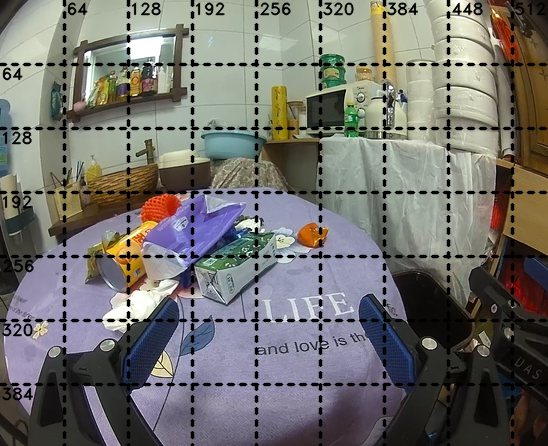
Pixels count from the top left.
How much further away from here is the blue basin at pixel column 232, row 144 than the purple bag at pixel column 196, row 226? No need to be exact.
69 centimetres.
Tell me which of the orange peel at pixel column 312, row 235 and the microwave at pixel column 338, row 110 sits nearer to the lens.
The orange peel.
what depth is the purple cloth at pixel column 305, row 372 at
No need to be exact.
16 centimetres.
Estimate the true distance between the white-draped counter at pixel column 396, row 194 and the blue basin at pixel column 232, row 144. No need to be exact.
75 centimetres.
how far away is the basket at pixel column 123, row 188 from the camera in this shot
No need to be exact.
78 centimetres.
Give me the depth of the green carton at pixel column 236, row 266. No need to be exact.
24 centimetres.
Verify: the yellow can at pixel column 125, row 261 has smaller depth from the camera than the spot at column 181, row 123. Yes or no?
Yes.
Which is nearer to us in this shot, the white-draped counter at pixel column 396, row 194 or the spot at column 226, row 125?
The white-draped counter at pixel column 396, row 194.
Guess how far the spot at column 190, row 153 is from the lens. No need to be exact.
86 centimetres.
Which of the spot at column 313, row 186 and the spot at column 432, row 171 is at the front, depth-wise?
The spot at column 432, row 171.
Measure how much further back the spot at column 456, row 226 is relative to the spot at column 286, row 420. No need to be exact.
33 centimetres.
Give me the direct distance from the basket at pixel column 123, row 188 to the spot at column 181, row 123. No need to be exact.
61 centimetres.
